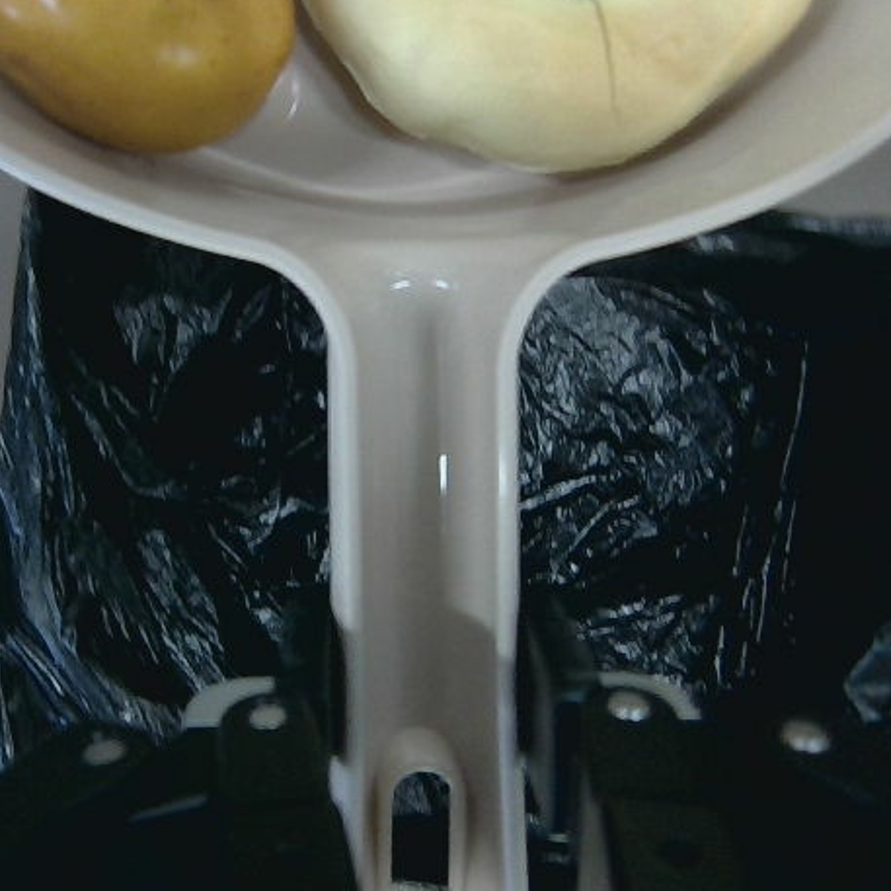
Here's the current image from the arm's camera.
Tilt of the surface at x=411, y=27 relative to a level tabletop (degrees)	20°
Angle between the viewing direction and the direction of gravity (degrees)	10°
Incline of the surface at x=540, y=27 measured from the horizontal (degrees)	7°
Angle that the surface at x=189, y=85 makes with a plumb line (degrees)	55°
